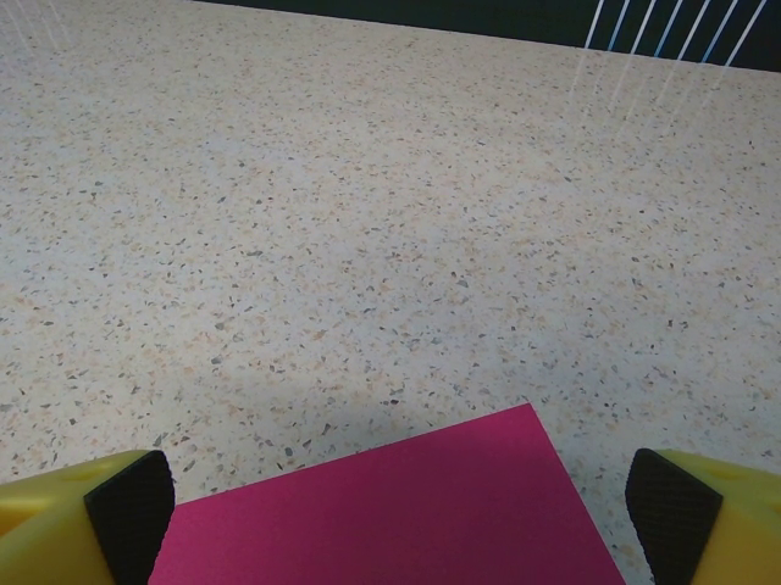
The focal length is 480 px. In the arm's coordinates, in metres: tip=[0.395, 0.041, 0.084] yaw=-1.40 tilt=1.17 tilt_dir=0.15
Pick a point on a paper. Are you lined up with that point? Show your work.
Paper: at (391, 513)
Where the gripper would land if lowered vertically: (388, 561)
Gap right in the picture ≈ 0.001 m
Gap up in the picture ≈ 0.015 m
Picture right, in the arm's axes = (cos(yaw), sin(yaw)) = (cos(-1.40), sin(-1.40)) = (0.170, -0.985)
Picture up, in the arm's axes = (-sin(yaw), cos(yaw)) = (0.985, 0.170)
Move = gap right * picture right + gap up * picture up = 0.001 * (0.170, -0.985) + 0.015 * (0.985, 0.170) = (0.015, 0.002) m
Target = tip + move = (0.395, 0.041) + (0.015, 0.002) = (0.410, 0.043) m
Distance to move = sqrt(0.015^2 + 0.002^2) = 0.015 m
Lined up (within 0.02 m)? 0.015 < 0.02, so yes
